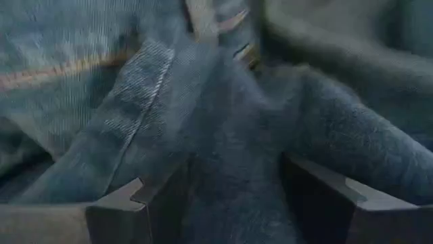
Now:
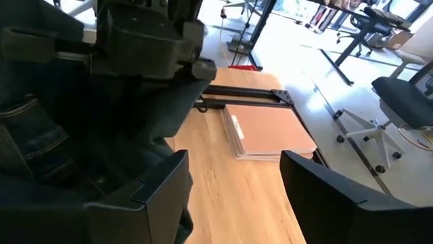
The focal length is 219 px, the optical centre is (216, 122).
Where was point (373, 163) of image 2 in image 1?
out of view
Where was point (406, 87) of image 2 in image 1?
out of view
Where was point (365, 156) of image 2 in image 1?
out of view
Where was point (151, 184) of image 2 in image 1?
on the gripper
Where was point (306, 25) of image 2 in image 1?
out of view
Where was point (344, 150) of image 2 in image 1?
out of view
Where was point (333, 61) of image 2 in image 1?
out of view
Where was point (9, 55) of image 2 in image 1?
moved
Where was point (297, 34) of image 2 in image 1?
out of view
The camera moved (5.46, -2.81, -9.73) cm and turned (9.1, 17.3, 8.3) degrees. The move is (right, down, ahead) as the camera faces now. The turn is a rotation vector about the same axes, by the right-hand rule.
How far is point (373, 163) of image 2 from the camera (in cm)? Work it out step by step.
Match in image 1: out of view, so can't triangulate
Depth ≈ 192.4 cm
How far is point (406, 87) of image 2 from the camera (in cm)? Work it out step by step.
Match in image 1: out of view, so can't triangulate
Depth ≈ 181.1 cm
